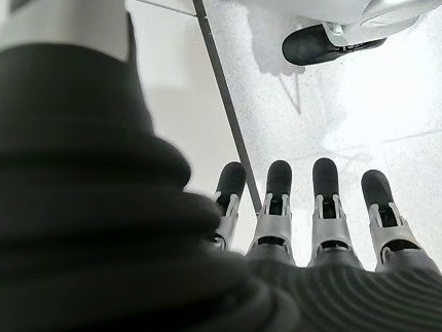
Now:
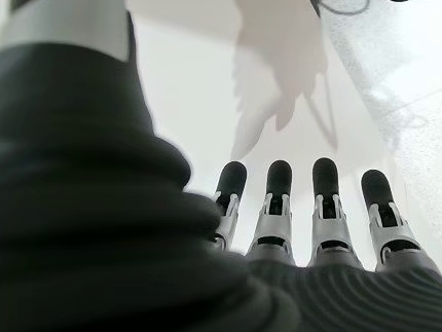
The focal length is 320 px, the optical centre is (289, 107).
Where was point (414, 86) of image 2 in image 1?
[297, 145]
